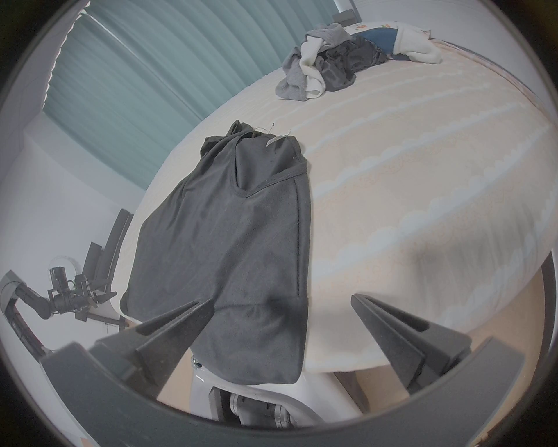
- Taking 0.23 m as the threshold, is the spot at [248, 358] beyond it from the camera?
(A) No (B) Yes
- (A) No
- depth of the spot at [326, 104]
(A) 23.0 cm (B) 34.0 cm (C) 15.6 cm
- (A) 23.0 cm
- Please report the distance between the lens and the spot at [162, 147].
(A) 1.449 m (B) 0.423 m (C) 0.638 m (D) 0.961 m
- (A) 1.449 m
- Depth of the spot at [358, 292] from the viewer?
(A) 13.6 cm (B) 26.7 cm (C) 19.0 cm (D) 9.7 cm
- (D) 9.7 cm
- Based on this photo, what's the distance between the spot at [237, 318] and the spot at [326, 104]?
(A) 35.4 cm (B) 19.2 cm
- (A) 35.4 cm
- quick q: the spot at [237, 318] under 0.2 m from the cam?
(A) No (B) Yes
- (B) Yes
